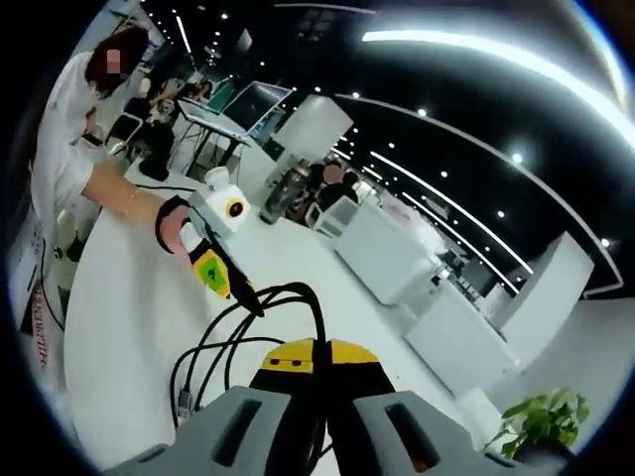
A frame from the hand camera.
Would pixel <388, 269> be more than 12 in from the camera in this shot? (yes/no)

yes

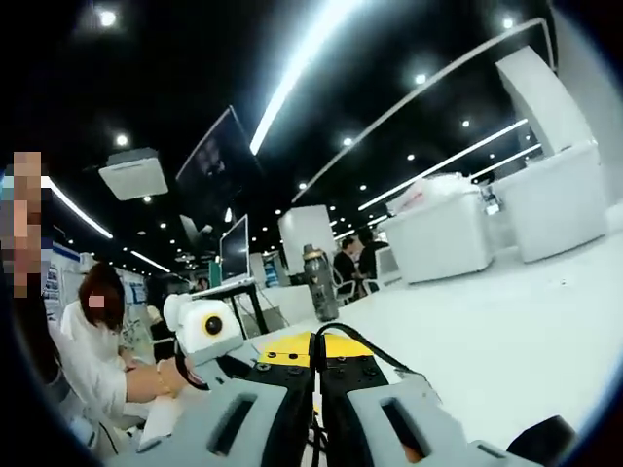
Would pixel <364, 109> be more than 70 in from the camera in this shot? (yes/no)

yes

